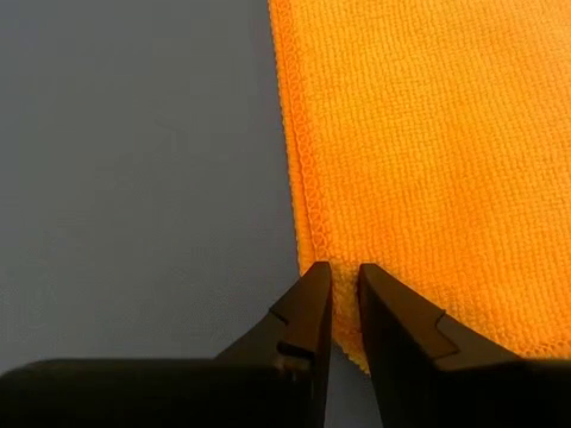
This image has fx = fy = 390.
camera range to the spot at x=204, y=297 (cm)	11.1
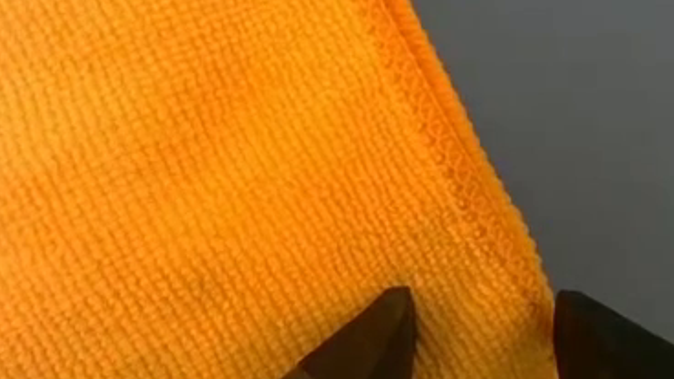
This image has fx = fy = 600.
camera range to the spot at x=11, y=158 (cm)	11.2
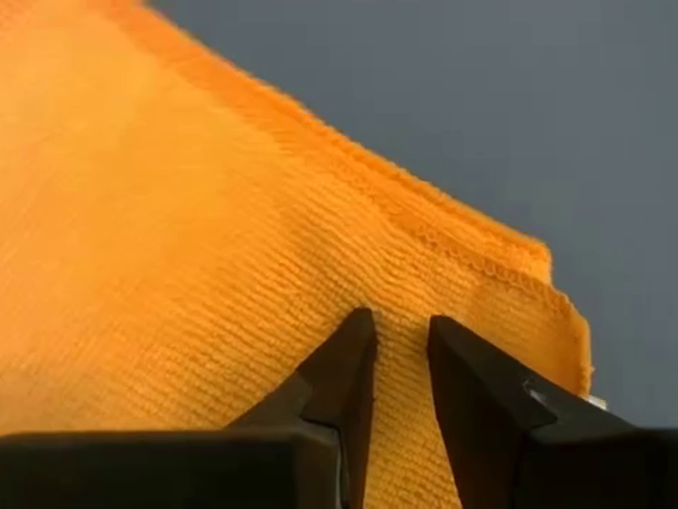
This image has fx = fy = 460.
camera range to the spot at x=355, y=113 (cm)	10.2
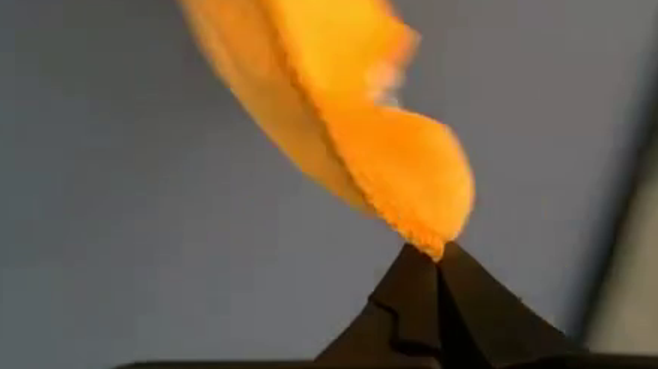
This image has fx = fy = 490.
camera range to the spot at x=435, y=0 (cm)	35.4
